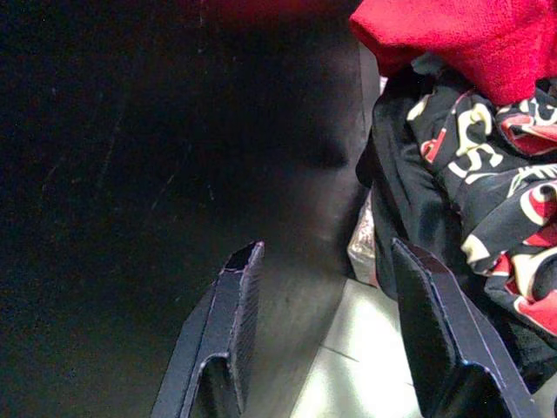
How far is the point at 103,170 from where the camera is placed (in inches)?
5.04

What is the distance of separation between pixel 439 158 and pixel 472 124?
0.088ft

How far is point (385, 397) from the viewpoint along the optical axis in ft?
2.13

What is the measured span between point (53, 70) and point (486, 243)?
0.20 meters

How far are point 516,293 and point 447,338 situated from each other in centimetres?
14.8

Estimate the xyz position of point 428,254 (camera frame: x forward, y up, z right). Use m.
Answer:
(0.091, -0.012, 0.038)

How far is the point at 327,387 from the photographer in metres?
0.68

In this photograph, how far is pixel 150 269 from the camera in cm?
16.6

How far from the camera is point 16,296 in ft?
0.37

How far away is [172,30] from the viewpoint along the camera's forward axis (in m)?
0.14

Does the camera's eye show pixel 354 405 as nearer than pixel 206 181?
No

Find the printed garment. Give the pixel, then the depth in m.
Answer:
[487,183], 0.196 m

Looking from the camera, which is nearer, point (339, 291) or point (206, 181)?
point (206, 181)

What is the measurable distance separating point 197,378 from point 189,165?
121mm

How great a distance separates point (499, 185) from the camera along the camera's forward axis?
19.0 centimetres

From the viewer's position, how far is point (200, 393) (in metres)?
0.07

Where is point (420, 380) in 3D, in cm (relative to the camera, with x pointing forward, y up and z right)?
(8.3, -4.1, 3.3)

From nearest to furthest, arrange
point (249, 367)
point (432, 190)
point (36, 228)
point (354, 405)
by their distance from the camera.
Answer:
1. point (249, 367)
2. point (36, 228)
3. point (432, 190)
4. point (354, 405)
